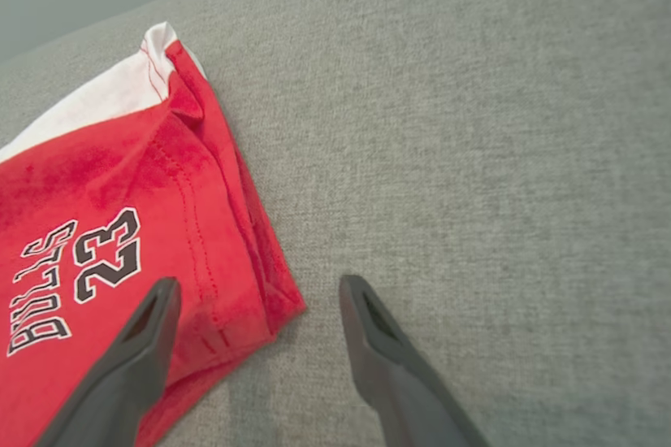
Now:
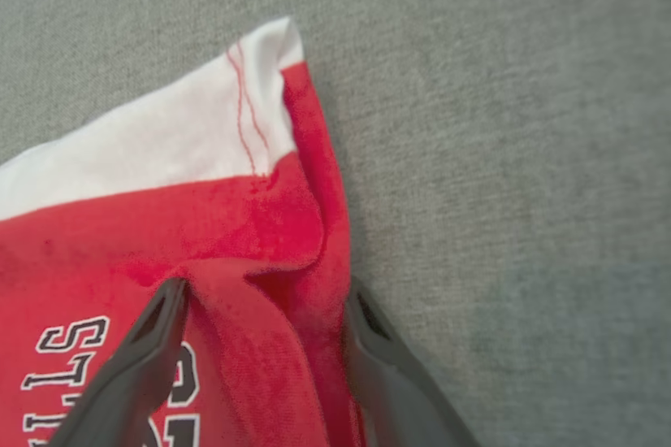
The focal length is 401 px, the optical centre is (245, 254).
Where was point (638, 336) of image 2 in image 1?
out of view
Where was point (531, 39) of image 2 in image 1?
[509, 436]
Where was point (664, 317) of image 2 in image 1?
out of view
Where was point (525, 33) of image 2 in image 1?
[505, 428]
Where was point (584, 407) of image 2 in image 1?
out of view
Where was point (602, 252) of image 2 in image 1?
out of view
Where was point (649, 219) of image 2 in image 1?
out of view
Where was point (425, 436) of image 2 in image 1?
on the gripper
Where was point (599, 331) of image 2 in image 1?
out of view
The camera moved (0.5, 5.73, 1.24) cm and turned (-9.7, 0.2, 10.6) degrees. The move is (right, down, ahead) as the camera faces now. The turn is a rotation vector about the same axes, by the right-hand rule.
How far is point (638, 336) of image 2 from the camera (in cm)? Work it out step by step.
Same point in image 1: out of view, so can't triangulate
Depth by eye ~ 6.8 cm
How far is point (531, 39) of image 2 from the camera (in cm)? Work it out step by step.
Same point in image 1: (509, 436)
Lens distortion: too large to triangulate
Depth by eye ~ 8.0 cm
